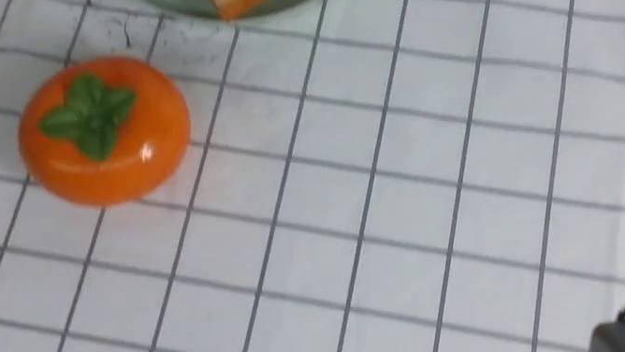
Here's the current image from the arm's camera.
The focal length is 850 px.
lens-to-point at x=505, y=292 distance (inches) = 17.2
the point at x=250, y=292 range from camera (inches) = 17.7
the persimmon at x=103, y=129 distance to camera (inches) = 16.8
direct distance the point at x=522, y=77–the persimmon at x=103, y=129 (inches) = 9.2
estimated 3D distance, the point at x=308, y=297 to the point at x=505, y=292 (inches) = 4.0
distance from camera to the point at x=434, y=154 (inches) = 18.5
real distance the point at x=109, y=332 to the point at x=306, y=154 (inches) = 5.7
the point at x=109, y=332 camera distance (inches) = 17.7
